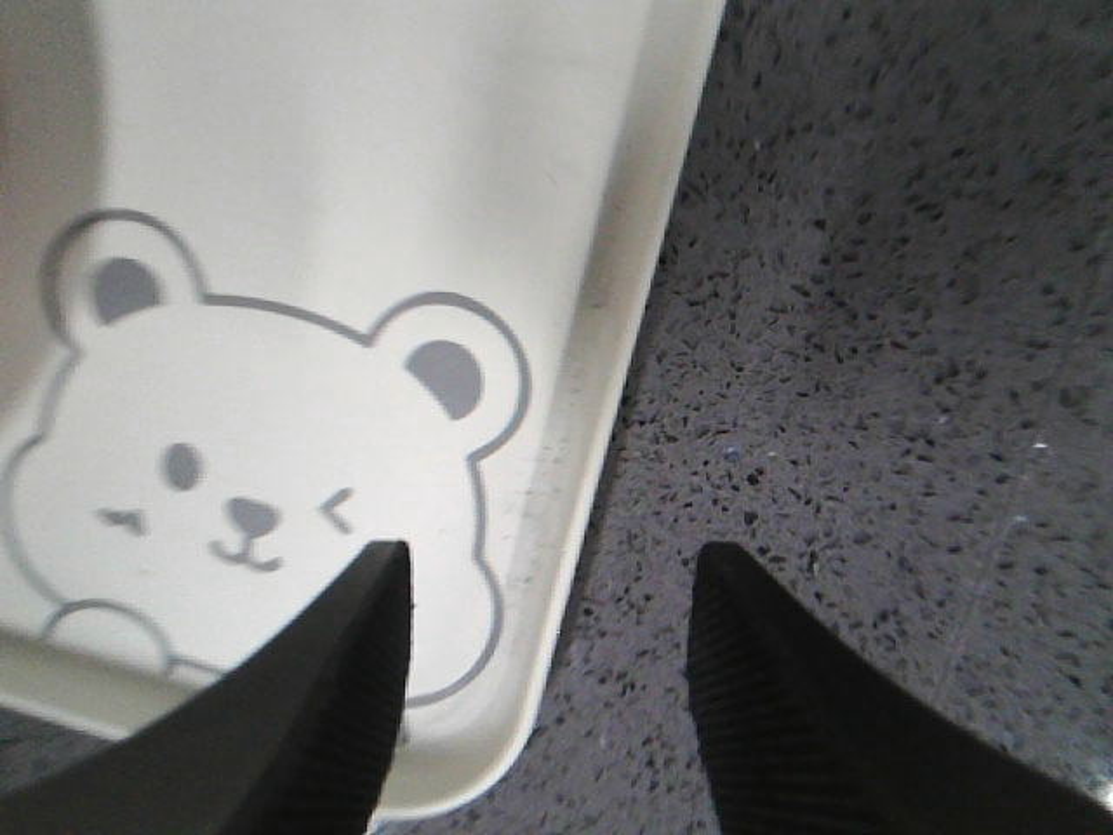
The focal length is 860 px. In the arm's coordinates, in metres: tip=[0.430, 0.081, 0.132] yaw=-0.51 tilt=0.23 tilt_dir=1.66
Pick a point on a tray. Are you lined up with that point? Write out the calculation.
Tray: at (331, 253)
Where the gripper would land: (590, 479)
Gap right in the picture ≈ -0.057 m
Gap up in the picture ≈ 0.046 m
Picture right, in the arm's axes = (cos(yaw), sin(yaw)) = (cos(-0.51), sin(-0.51)) = (0.873, -0.488)
Picture up, in the arm's axes = (-sin(yaw), cos(yaw)) = (0.488, 0.873)
Move = gap right × picture right + gap up × picture up = -0.057 × (0.873, -0.488) + 0.046 × (0.488, 0.873) = (-0.027, 0.068) m
Goal = tip + move = (0.430, 0.081) + (-0.027, 0.068) = (0.403, 0.149) m
Distance to move = √((-0.027)² + 0.068²) = 0.073 m
Lined up (within 0.02 m)? 0.073 ≥ 0.02, so no
